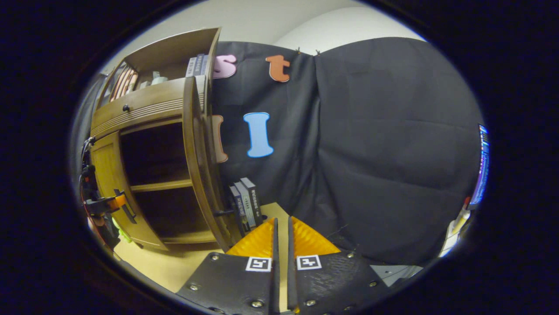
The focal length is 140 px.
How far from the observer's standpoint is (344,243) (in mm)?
777

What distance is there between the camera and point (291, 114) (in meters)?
0.84

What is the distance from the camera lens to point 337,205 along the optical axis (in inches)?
32.29

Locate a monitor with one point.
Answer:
(482,172)

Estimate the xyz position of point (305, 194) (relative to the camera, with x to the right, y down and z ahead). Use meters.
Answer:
(0.173, 0.269, 0.950)

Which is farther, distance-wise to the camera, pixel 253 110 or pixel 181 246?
pixel 253 110

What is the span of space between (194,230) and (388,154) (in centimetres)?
90.2

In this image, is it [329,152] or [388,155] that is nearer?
[388,155]

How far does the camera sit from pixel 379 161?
555 millimetres

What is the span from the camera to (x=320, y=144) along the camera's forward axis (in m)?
0.90

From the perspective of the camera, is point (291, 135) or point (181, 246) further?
point (291, 135)

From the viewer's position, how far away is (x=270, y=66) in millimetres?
751

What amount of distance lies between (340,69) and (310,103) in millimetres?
363

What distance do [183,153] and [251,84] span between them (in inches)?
23.21

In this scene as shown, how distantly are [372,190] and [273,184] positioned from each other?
1.857 feet

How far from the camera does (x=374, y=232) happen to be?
0.55 meters

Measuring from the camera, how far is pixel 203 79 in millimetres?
300

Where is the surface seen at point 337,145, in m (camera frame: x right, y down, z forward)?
(0.338, -0.109, 0.779)
